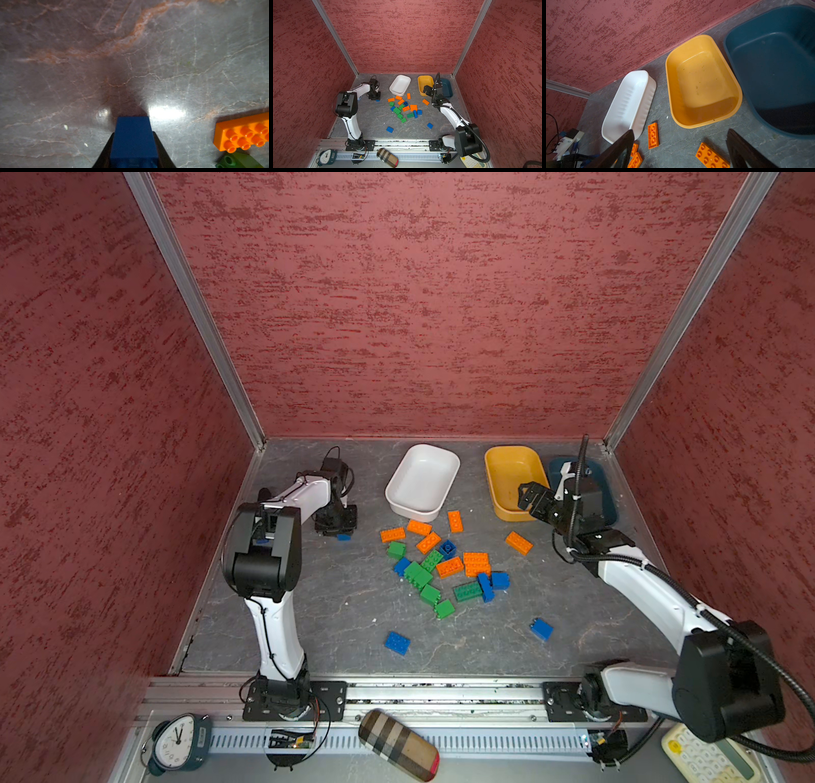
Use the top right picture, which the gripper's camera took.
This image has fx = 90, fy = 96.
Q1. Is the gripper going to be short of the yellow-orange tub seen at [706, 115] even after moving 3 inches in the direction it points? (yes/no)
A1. yes

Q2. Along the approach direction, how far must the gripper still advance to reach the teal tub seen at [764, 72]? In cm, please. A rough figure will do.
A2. about 15 centimeters

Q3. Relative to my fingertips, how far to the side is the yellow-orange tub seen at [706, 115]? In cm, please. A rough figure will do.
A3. 8 centimeters right

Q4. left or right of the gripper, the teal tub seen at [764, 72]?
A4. right

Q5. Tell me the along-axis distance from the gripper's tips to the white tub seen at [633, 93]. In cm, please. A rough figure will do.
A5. about 31 centimeters

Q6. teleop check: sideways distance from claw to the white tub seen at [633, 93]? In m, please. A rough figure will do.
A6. 0.21 meters left

